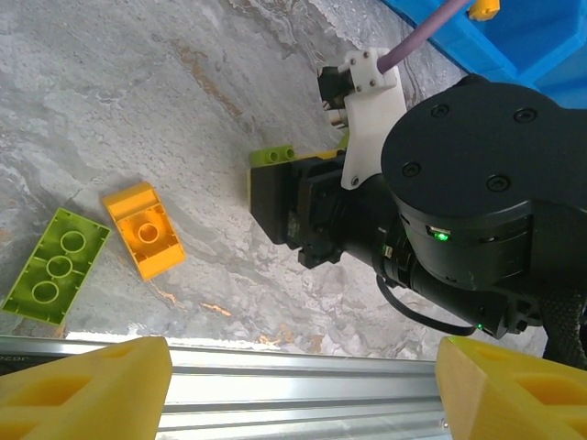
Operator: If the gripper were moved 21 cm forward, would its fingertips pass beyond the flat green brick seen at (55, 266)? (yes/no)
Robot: yes
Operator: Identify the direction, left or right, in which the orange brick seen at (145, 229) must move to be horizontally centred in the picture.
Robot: right
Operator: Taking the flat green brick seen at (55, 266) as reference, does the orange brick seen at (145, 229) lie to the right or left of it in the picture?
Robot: right
